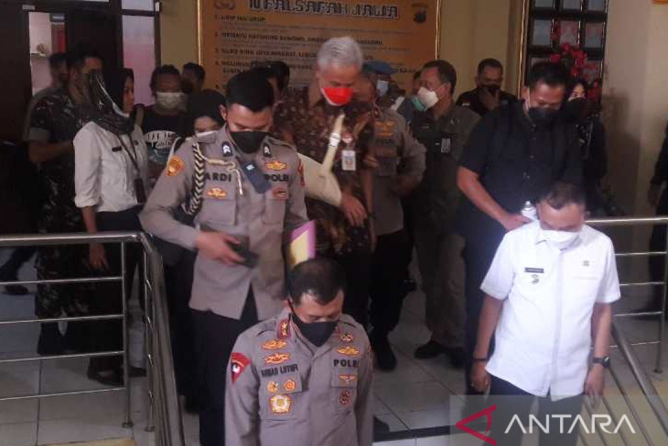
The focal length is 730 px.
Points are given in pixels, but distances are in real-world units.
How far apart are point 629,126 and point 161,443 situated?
3824 mm

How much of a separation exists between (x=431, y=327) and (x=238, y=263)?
185 centimetres

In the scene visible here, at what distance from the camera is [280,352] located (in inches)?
78.1

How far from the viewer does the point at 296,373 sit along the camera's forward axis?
1.98m

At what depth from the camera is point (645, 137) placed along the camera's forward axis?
15.7ft

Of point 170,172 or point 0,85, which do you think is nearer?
point 170,172

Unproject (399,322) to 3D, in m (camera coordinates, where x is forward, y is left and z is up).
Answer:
(4.22, -0.38, -0.57)

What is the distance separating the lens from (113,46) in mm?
5867

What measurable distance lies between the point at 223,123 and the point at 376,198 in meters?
0.87

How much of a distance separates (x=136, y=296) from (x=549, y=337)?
10.4 feet

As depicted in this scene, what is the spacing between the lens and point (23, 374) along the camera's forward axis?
340cm

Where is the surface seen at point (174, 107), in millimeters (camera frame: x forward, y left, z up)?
(3569, 777, 565)

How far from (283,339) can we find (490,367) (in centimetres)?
80

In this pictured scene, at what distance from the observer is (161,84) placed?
364 centimetres

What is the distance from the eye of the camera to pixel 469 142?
108 inches

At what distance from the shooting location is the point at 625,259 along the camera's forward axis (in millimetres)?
5018

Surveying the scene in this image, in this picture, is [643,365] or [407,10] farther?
[407,10]

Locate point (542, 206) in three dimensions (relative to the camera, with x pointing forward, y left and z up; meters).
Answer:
(2.25, -0.64, 0.05)

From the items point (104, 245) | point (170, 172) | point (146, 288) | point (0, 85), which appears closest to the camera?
point (170, 172)

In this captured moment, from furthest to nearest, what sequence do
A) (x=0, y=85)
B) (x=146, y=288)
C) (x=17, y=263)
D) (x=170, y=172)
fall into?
(x=0, y=85) → (x=17, y=263) → (x=146, y=288) → (x=170, y=172)

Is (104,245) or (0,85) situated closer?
(104,245)

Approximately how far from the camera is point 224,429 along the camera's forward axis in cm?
228

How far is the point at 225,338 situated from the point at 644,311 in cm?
307
